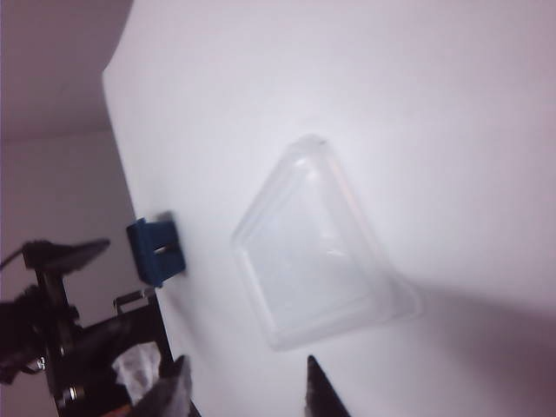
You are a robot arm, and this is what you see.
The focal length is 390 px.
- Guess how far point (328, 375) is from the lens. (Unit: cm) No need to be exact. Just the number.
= 18
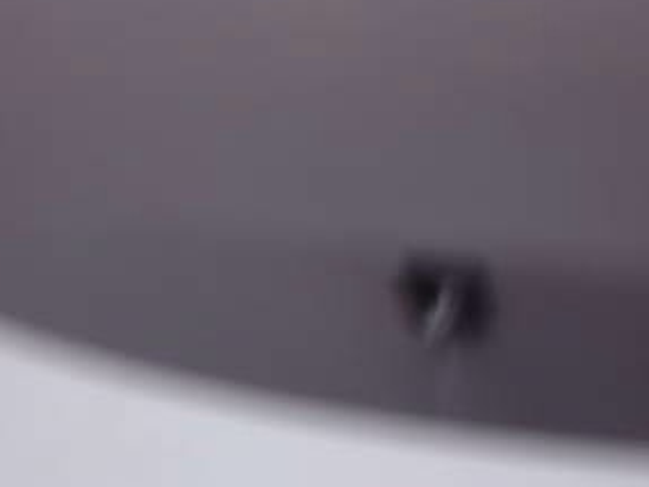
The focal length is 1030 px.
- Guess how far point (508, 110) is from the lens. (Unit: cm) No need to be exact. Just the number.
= 81
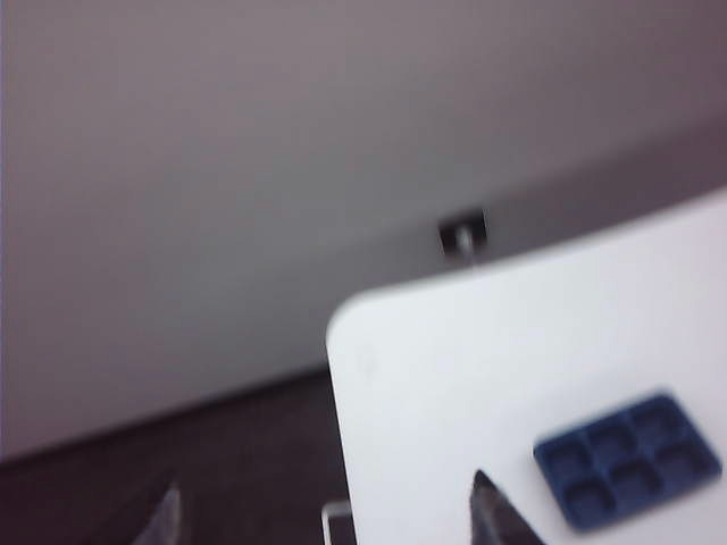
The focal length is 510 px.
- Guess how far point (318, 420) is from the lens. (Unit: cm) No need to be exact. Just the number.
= 123
